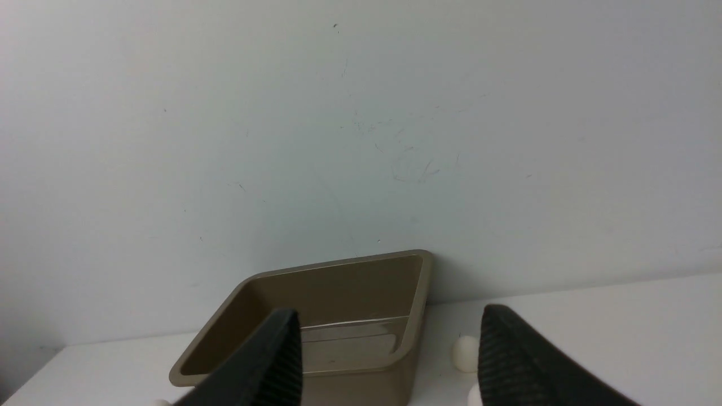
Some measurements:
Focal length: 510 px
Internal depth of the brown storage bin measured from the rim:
9cm
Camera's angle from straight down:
69 deg
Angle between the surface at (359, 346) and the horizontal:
1 deg
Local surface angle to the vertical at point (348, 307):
8 deg
